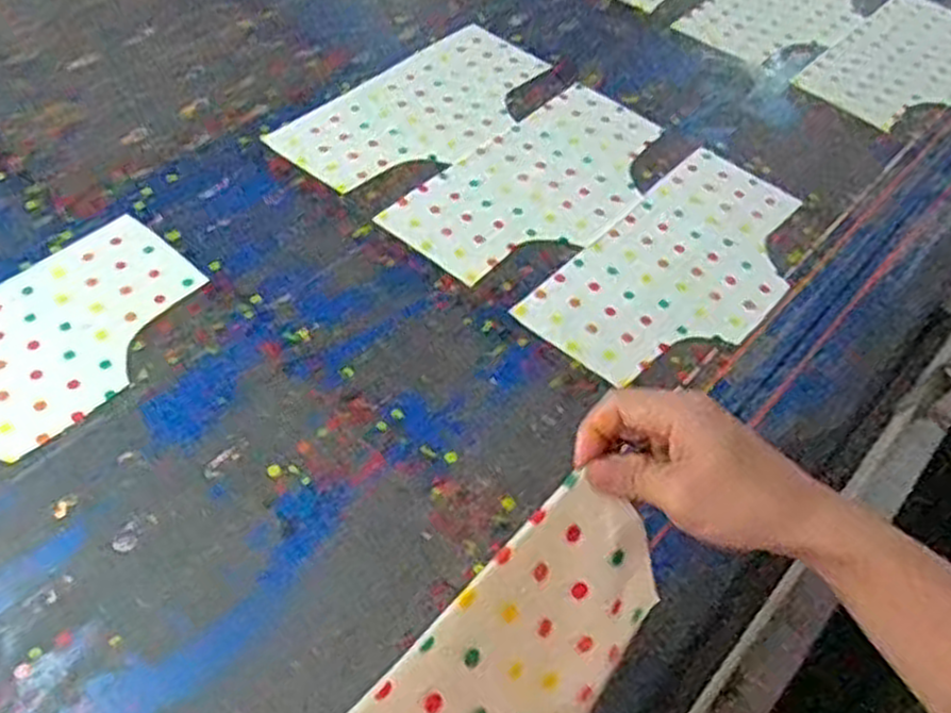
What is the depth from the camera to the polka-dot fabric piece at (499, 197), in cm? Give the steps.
Opposite edges: (432, 262), (649, 120)
Physical size across the view: about 25.9 cm
Size in pixels = sqrt((649 - 432)^2 + (262 - 120)^2) = 259 px
Focal length: about 840 px
Distance from the camera = focal length * physical size / size in pixels = 840 * 25.9 / 259 = 84.0 cm
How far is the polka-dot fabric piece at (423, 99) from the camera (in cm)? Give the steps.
Opposite edges: (311, 174), (533, 55)
Physical size across the view: about 27.3 cm
Size in pixels = sqrt((533 - 311)^2 + (174 - 55)^2) = 252 px
Distance from the camera = focal length * physical size / size in pixels = 840 * 27.3 / 252 = 91.0 cm
